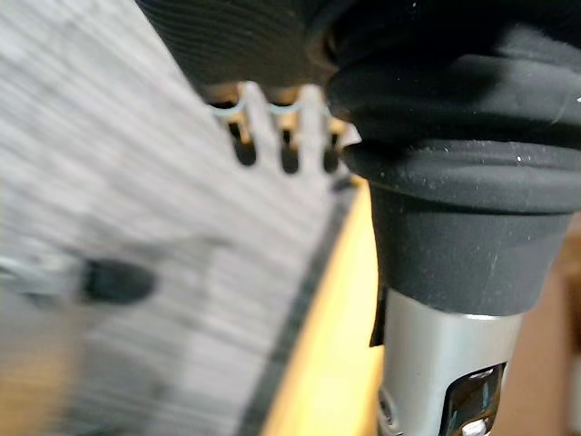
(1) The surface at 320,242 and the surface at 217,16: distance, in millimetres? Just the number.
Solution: 669
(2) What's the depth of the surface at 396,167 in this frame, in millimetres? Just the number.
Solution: 63
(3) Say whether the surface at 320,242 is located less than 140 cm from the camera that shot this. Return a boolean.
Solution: true
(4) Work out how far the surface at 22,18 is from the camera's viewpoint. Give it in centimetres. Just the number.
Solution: 42.9
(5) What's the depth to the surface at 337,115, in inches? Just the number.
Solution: 3.1
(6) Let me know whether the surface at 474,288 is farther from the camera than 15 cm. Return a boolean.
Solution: false
